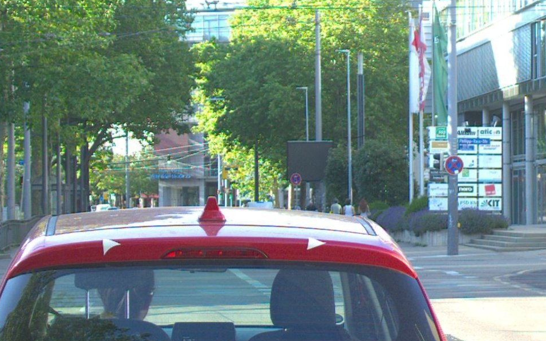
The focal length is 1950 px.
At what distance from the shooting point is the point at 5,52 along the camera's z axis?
63.6m

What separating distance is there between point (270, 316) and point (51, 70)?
6024 centimetres

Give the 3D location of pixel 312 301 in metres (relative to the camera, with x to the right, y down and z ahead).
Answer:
(0.11, 0.38, 5.70)

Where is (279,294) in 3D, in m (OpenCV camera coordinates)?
(0.02, 0.33, 5.19)

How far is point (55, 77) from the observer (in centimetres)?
6422

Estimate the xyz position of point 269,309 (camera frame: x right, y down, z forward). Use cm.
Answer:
(-1, 37, 527)

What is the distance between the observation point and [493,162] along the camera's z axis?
68.7 meters

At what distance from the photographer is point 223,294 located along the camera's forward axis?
207 inches

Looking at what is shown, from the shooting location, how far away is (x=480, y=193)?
68583mm

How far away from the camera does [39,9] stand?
6241cm

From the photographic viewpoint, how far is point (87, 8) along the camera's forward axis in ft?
211

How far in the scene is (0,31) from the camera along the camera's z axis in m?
62.5

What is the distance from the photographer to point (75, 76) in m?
64.1
